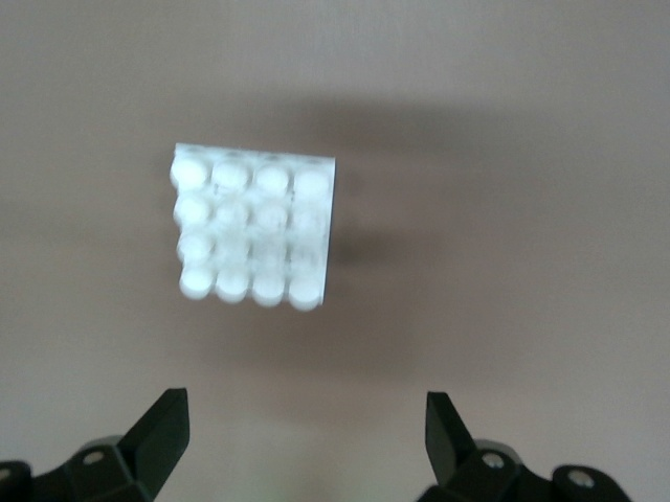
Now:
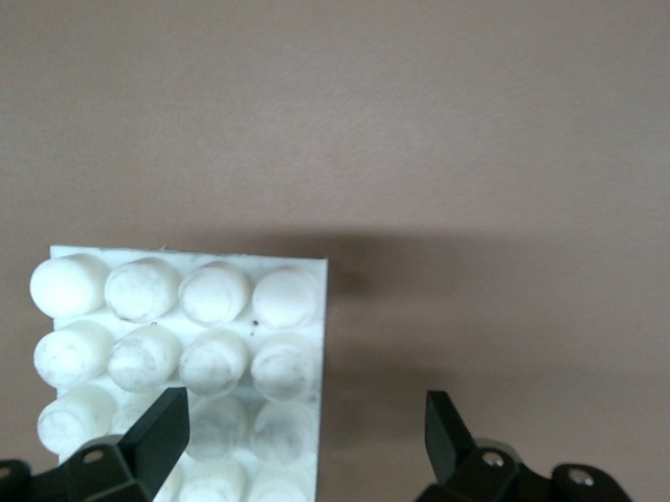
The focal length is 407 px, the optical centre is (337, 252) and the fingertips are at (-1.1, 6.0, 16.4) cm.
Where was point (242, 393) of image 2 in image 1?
[286, 233]
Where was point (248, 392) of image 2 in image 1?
[289, 233]
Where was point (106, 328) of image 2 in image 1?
[214, 194]
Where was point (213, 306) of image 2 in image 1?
[272, 184]
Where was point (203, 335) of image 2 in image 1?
[266, 203]
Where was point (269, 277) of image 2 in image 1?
[302, 168]
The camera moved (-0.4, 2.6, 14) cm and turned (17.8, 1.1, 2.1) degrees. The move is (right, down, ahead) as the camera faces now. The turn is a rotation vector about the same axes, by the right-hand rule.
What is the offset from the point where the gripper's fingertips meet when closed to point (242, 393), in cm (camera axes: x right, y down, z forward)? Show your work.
In image 1: (286, 233)
Lens distortion: small
With the camera's turn undone = (286, 233) rotated by (-17.8, -1.1, -2.1) degrees = (278, 364)
Disparity in x = 278 - 242 = 36 px
Pixels from centre = 278 - 337 = -59 px
Depth = (focal length × move right - pixels from centre × move ahead) / disparity = (407 × (-0.4) - (-59) × 14) / 36 = (-162.8 - (-826)) / 36 = 663.2 / 36 = 18.4 cm
Right of the camera = (x - centre x) × depth / focal length = (242 - 337) × 18.4 / 407 = -4.3 cm
Down from the camera = (y - centre y) × depth / focal length = (393 - 252) × 18.4 / 407 = 6.4 cm
From the fingertips = (right, down, depth) - fingertips = (-4.3, 6.4, 18.4) - (-1.1, 6.0, 16.4) = (-3.2, 0.4, 2.0) cm
Would closing now pinch that exact spot? no
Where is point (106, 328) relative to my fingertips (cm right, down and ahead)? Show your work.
In image 1: (214, 194)
Lens distortion: small
With the camera's turn undone = (214, 194) rotated by (-17.8, -1.1, -2.1) degrees = (205, 326)
Disparity in x = 205 - 106 = 99 px
Pixels from centre = 205 - 337 = -132 px
Depth = (focal length × move right - pixels from centre × move ahead) / disparity = (407 × (-0.4) - (-132) × 14) / 99 = (-162.8 - (-1848)) / 99 = 1685.2 / 99 = 17.0 cm
Right of the camera = (x - centre x) × depth / focal length = (106 - 337) × 17.0 / 407 = -9.6 cm
Down from the camera = (y - centre y) × depth / focal length = (328 - 252) × 17.0 / 407 = 3.2 cm
From the fingertips = (right, down, depth) - fingertips = (-9.6, 3.2, 17.0) - (-1.1, 6.0, 16.4) = (-8.5, -2.8, 0.6) cm
Would closing now pinch that exact spot? no
